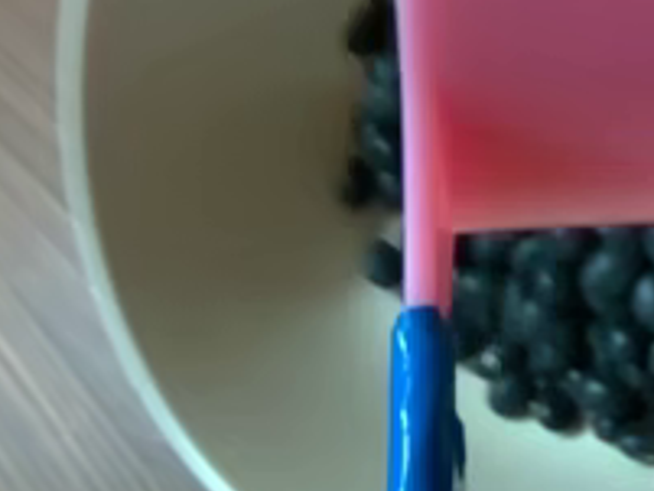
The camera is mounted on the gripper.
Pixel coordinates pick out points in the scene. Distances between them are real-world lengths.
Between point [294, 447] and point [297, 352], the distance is 0.02 m.
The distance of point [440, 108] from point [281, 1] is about 0.13 m.
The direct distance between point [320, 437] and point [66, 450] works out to 0.18 m.
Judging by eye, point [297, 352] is 0.21 m from the camera.
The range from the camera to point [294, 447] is 0.19 m.
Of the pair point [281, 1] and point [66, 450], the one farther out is point [66, 450].
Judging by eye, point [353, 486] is 0.19 m from the camera.
